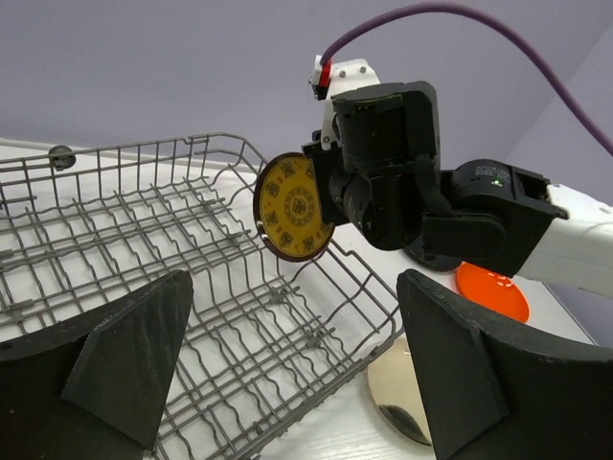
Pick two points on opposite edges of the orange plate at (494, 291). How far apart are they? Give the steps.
True size ~ 15.6 cm
Edge pixels: (455, 275), (528, 305)
Size in pixels = sqrt((528 - 455)**2 + (305 - 275)**2) = 79 px
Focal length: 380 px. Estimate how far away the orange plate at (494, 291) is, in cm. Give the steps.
Distance = focal length * true size / size in pixels = 380 * 15.6 / 79 = 75.0 cm
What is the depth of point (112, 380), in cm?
9.0
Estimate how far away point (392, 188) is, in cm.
27.0
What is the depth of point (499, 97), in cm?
81.0
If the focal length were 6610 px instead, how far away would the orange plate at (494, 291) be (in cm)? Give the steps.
Distance = focal length * true size / size in pixels = 6610 * 15.6 / 79 = 1305.3 cm
